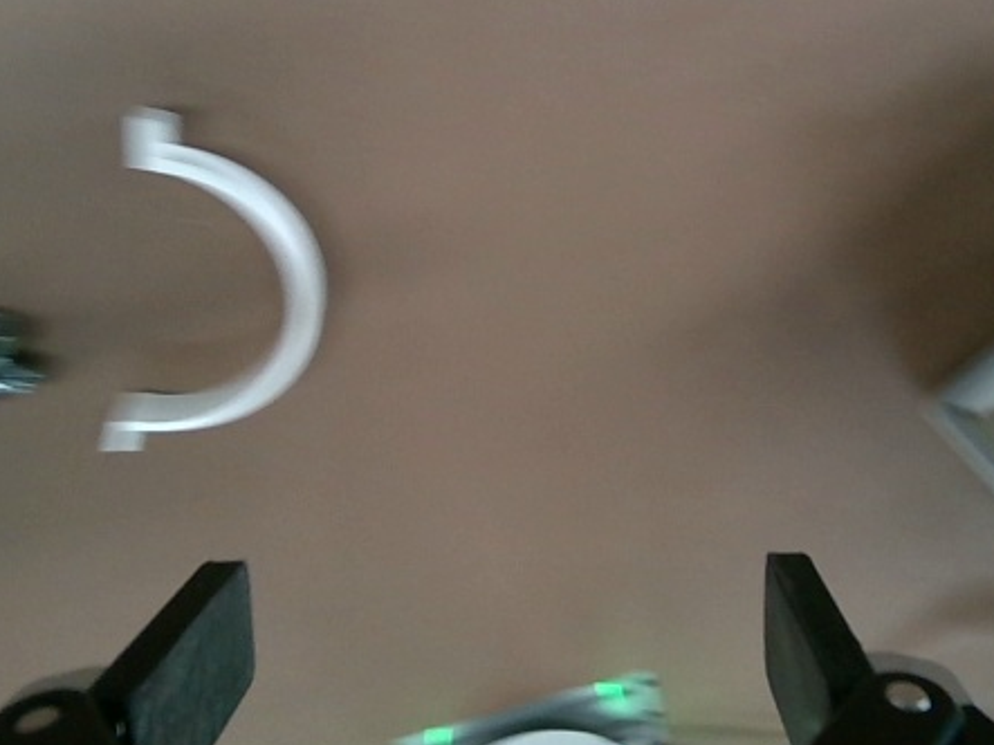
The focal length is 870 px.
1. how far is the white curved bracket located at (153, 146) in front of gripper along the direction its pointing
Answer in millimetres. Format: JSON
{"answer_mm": 270}
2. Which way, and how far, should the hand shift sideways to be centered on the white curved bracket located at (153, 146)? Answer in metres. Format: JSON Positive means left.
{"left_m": 0.194}
